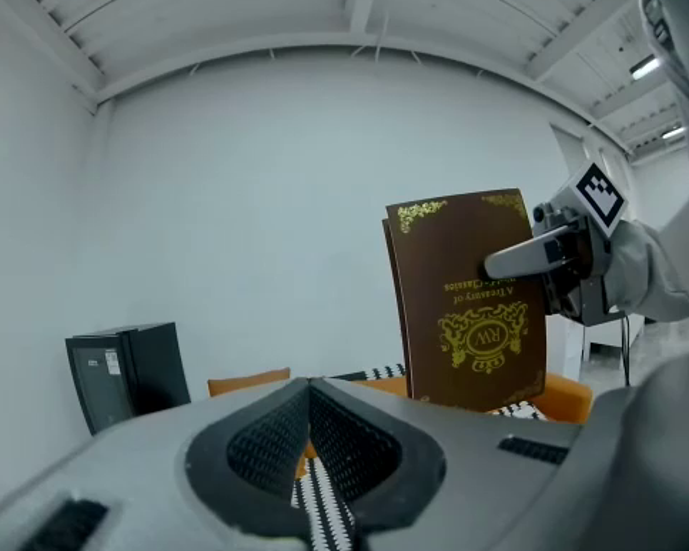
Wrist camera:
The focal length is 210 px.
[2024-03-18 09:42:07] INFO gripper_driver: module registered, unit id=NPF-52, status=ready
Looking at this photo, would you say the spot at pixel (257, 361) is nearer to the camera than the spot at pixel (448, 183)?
Yes.
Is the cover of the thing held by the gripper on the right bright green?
No, it's brown with gold decoration.
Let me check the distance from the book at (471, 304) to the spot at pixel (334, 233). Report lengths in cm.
88.4
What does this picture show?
It shows a robot arm holding a decorated brown book in a large white room, seen from just behind another gripper's jaws.
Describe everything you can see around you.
A robotic gripper on the right holds an upside-down brown book with gold ornament, while another gripper's dark-edged jaws fill the foreground. Behind them are a black cabinet-like box on the left, some orange furniture and black-and-white patterned fabric. The room has plain pale walls and a high white ceiling with beams.
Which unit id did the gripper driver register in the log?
The registered unit id is NPF-52.
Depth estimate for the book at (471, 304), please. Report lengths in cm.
21.6
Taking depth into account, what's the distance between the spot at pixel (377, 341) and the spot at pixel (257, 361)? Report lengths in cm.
60.8
